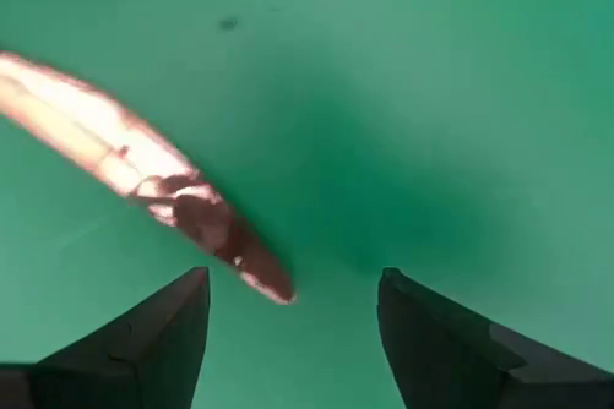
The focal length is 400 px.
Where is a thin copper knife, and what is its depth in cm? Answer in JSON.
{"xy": [60, 108], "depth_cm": 11.6}
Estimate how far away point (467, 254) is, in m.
0.110
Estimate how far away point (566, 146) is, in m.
0.100
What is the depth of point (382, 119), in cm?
10.5
